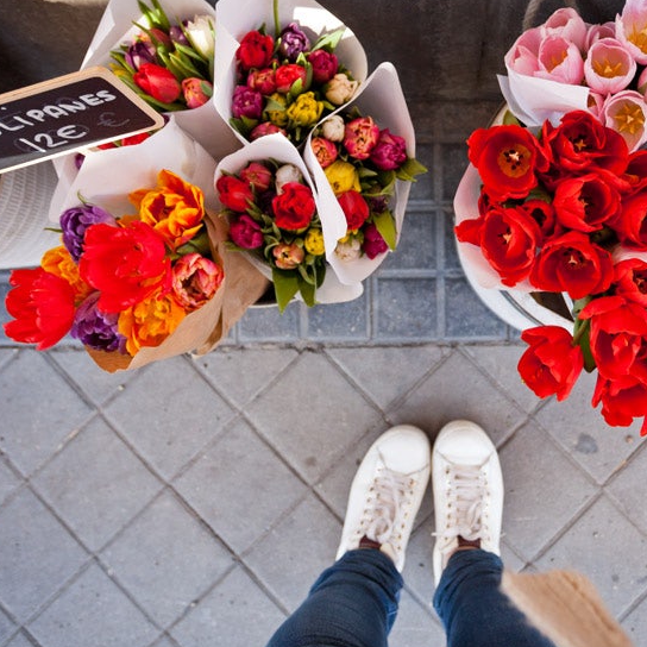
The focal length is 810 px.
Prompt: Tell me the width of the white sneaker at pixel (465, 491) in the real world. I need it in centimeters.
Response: About 10.5 centimeters across.

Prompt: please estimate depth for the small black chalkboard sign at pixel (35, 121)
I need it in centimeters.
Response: It's roughly 69.9 centimeters from the lens.

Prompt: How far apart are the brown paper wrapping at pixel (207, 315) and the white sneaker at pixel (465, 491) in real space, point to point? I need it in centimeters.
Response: The distance is about 56.4 centimeters.

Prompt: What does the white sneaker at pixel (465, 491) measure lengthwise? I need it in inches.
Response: About 9.6 inches.

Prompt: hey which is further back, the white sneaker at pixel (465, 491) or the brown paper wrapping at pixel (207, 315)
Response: Looks like the white sneaker.

